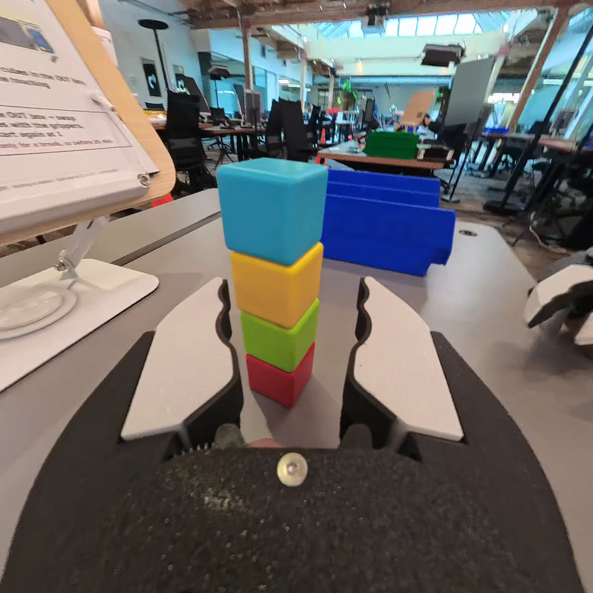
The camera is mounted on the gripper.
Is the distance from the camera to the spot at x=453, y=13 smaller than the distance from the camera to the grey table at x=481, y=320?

no

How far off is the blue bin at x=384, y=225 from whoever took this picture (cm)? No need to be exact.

34 cm

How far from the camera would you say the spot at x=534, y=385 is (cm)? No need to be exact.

22 cm

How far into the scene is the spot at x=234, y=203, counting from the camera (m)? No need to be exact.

0.12 m

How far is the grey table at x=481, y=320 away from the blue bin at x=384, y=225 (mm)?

165 mm

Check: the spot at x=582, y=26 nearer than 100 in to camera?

no

